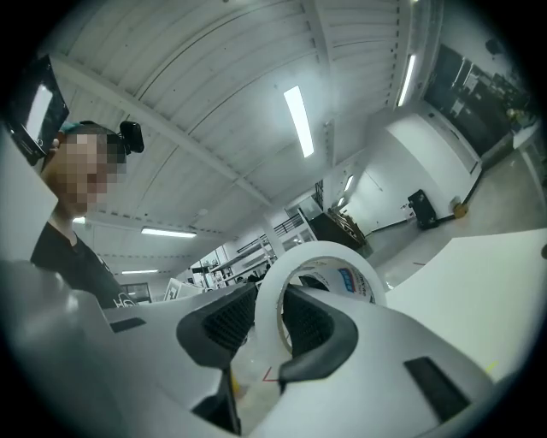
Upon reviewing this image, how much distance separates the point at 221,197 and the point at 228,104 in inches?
61.31

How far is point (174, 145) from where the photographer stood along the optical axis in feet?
3.74

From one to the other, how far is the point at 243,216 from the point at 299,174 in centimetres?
172.4

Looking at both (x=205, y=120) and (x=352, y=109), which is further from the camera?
(x=352, y=109)

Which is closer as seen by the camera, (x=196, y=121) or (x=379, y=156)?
(x=196, y=121)

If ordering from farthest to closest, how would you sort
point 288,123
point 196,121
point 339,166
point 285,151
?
point 339,166 → point 285,151 → point 288,123 → point 196,121

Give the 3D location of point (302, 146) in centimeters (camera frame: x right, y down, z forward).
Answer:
(42.2, -99.9, 158.9)

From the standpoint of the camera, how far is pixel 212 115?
106.9cm

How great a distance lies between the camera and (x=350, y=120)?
184.8 centimetres

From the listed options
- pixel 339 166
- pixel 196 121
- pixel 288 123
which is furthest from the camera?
pixel 339 166

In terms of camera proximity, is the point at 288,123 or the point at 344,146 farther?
the point at 344,146

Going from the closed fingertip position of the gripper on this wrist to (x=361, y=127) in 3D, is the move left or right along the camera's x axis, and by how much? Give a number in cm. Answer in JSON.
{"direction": "right", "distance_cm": 196.2}

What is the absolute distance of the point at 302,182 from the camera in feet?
9.84

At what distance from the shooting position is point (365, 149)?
2589 millimetres

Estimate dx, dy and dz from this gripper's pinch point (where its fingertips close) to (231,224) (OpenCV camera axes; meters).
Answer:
(-1.092, 0.066, 3.274)

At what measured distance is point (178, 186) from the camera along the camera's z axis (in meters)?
1.63

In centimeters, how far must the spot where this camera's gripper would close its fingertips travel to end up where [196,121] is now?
163.9

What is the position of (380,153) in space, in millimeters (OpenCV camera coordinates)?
(2495, -1529, 2239)

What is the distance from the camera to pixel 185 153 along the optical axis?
50.70 inches

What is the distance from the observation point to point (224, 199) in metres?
2.40

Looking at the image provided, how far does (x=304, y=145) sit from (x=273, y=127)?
488mm

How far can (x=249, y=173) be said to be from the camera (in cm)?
210.7

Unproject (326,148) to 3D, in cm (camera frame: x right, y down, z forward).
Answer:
(115.1, -150.4, 237.8)

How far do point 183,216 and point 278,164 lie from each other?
2039mm

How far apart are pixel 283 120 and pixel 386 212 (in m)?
3.89

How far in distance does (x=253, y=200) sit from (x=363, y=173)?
3.41 m
